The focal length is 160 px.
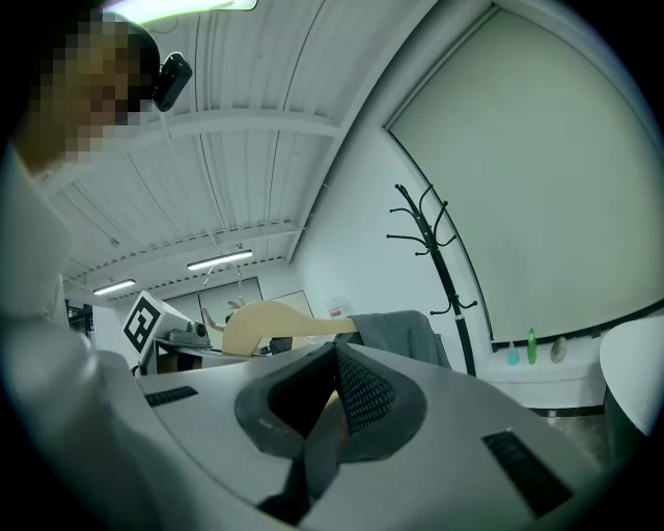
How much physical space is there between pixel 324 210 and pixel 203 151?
160.2 centimetres

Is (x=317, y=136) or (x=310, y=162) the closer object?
(x=317, y=136)

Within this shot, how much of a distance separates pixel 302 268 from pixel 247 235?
5.006 ft

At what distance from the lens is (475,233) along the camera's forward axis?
82.4 cm

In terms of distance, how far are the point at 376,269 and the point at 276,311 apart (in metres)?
1.445

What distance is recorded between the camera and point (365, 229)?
1.547 metres

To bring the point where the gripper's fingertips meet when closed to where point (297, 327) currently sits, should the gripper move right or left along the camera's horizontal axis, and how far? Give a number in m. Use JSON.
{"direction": "left", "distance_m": 0.038}

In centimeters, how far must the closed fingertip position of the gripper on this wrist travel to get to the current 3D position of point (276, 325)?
9.8

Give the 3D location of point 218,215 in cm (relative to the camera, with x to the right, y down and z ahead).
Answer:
(-163.9, -70.4, 188.8)

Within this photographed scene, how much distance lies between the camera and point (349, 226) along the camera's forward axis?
1.773 m

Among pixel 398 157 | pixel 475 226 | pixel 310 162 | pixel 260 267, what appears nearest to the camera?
pixel 475 226

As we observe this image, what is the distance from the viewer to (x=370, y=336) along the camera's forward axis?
20.4cm

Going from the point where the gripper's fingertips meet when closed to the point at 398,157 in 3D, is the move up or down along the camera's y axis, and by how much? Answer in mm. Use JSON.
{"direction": "up", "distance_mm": 883}

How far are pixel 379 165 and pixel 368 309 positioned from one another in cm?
150.8

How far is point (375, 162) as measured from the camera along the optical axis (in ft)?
4.011

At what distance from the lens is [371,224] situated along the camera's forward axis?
4.775 ft

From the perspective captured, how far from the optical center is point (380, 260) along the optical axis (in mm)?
1469

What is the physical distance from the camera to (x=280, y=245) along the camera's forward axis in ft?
11.853

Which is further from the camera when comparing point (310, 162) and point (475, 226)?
point (310, 162)

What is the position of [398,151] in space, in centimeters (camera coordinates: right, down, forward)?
(52.9, -91.2, 105.4)

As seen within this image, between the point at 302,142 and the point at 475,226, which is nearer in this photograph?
the point at 475,226

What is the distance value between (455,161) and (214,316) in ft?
16.914

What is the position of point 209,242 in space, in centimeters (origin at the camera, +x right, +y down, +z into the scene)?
(-206.7, -37.3, 219.5)

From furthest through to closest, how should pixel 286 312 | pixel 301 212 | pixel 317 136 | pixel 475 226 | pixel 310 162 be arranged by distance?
pixel 301 212 → pixel 310 162 → pixel 317 136 → pixel 475 226 → pixel 286 312

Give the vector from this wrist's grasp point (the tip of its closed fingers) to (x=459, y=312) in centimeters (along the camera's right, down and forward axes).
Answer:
(64.7, 19.3, 54.9)

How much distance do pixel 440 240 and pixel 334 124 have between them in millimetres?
1361

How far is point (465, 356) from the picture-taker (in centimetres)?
62.1
